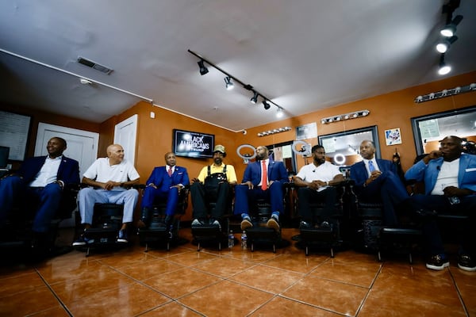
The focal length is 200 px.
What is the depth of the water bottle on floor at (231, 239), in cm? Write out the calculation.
Endpoints: (231, 229), (231, 248)
True size ≈ 28.0 cm
Size in the image = 248 - 229 = 19 px
Depth = focal length × true size / size in the image = 200 × 28.0 / 19 = 294.7 cm
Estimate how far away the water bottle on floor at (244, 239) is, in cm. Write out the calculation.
Endpoints: (244, 230), (244, 249)
True size ≈ 27.4 cm
Size in the image = 249 - 230 = 19 px
Depth = focal length × true size / size in the image = 200 × 27.4 / 19 = 288.4 cm
